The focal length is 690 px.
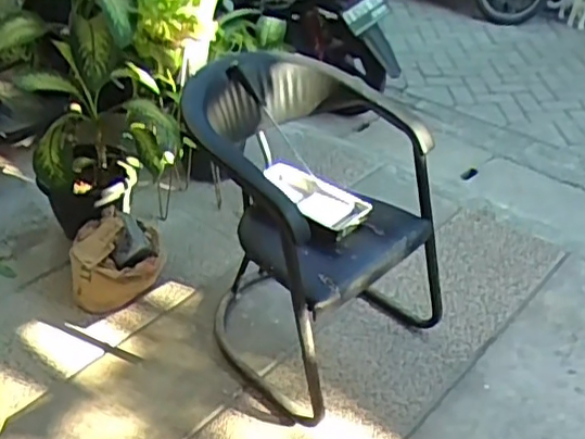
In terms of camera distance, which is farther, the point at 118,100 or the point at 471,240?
the point at 471,240

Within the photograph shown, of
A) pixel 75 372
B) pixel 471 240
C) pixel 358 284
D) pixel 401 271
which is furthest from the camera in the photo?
pixel 471 240

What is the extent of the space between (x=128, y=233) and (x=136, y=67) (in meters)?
0.51

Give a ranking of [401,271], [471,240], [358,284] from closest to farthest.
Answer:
[358,284] < [401,271] < [471,240]

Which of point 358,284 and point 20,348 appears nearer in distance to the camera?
point 358,284

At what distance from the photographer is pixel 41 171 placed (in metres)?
2.21

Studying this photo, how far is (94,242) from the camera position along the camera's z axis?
211.4 cm

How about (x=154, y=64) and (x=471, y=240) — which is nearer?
(x=154, y=64)

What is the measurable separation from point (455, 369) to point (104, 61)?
139.7 centimetres

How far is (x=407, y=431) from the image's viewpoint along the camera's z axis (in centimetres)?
192.6

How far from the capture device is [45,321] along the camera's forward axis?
2.12 metres

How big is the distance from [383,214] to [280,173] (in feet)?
1.06

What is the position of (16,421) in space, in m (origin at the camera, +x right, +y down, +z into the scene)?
(-0.753, 0.550, 1.850)

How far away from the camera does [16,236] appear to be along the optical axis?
241.2 centimetres

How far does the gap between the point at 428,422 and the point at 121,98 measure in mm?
1344

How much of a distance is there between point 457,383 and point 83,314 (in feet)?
3.86

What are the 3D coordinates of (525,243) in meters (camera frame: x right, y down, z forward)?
(0.908, 0.095, 2.736)

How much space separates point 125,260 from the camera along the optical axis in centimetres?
215.3

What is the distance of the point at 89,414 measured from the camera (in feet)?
6.18

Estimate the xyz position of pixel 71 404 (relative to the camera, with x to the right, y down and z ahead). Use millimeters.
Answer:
(-620, 519, 1906)

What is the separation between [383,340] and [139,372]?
0.77 metres

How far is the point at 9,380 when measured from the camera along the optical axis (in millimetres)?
1942

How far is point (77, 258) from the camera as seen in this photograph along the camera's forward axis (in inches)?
84.06
